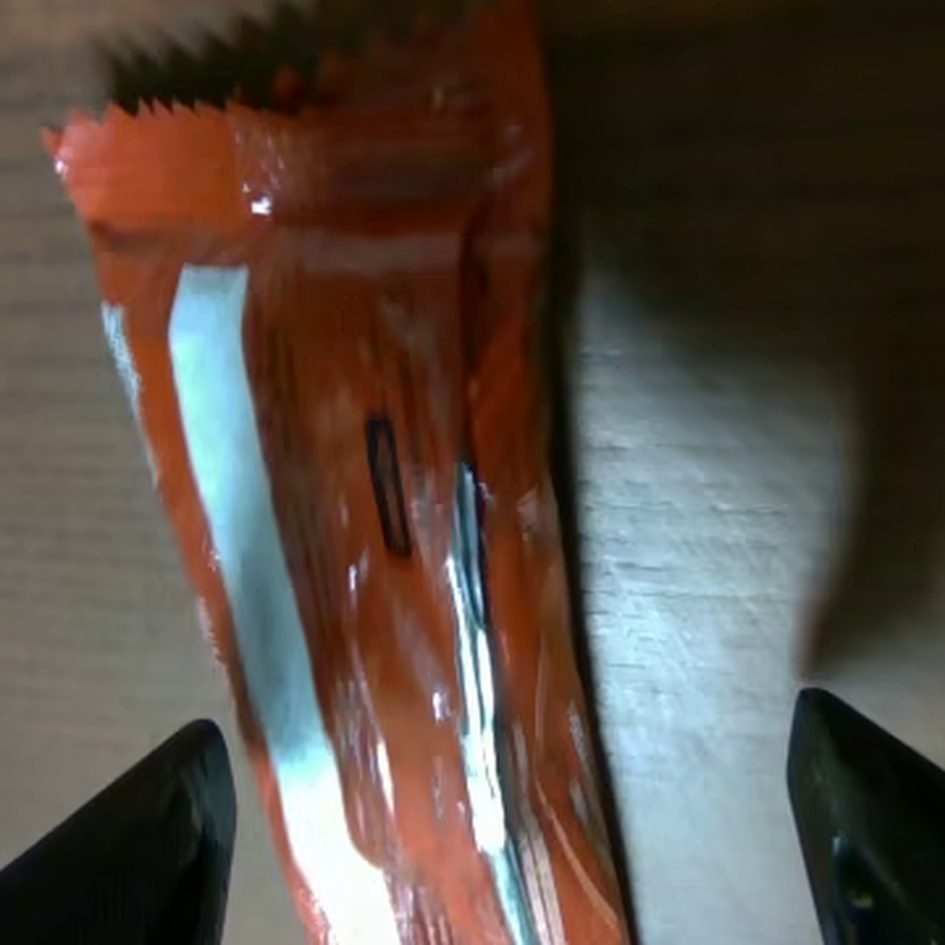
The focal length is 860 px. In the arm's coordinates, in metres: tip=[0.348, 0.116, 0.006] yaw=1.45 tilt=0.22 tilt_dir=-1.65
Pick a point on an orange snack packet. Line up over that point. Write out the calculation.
Orange snack packet: pixel (316, 227)
Where the gripper would land: (494, 750)
Gap right in the image ≈ -0.018 m
Gap up in the image ≈ 0.058 m
Image right, in the arm's axes = (cos(yaw), sin(yaw)) = (cos(1.45), sin(1.45)) = (0.121, 0.993)
Image up, in the arm's axes = (-sin(yaw), cos(yaw)) = (-0.993, 0.121)
Move = gap right * image right + gap up * image up = -0.018 * (0.121, 0.993) + 0.058 * (-0.993, 0.121) = (-0.060, -0.011) m
New position = tip + move = (0.348, 0.116) + (-0.060, -0.011) = (0.288, 0.105) m
Length of the move = sqrt((-0.060)^2 + (-0.011)^2) = 0.061 m
Lined up already (within 0.02 m)? 0.061 >= 0.02, so no
